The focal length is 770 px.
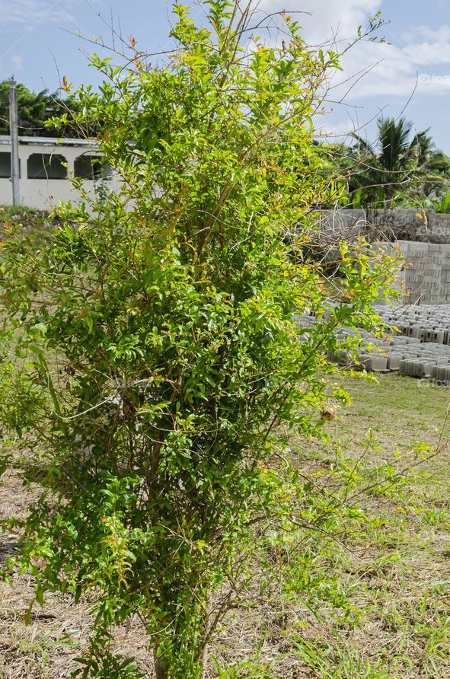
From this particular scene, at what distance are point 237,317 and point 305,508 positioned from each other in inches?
32.8

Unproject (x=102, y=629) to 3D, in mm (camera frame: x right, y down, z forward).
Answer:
(-388, 916, 2422)

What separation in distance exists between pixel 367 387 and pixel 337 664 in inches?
311

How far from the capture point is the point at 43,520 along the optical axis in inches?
99.0

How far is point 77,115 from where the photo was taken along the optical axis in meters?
2.56

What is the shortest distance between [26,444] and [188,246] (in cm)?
94

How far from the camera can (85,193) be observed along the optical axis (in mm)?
2628

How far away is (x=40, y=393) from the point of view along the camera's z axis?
2631 millimetres

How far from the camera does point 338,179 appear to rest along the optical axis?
2.75m

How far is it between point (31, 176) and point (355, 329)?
109 feet

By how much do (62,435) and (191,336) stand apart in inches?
23.0

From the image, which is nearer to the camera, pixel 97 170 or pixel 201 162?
pixel 201 162

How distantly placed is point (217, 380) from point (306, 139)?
34.9 inches

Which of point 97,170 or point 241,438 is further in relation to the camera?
point 97,170

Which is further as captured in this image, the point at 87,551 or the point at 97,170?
the point at 97,170

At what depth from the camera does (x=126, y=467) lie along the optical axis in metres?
2.74

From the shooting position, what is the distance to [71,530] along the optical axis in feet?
7.45

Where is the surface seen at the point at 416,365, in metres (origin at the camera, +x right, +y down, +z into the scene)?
(3.07, 0.41, 12.24)

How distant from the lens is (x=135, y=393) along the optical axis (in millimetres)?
2563

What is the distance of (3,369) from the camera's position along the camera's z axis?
2877 millimetres

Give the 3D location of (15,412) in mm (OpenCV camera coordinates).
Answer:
(-721, 253, 2635)
